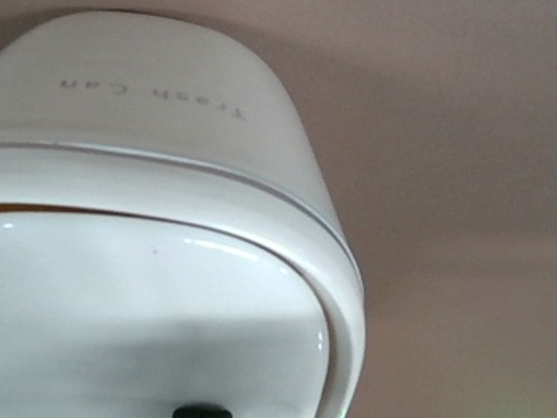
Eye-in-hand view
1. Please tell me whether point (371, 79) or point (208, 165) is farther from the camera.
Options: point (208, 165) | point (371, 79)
point (371, 79)
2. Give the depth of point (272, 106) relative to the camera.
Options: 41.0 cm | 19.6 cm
19.6 cm
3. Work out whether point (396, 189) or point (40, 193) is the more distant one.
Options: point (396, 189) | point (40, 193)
point (396, 189)
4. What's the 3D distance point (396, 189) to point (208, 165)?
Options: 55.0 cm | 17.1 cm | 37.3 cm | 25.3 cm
17.1 cm
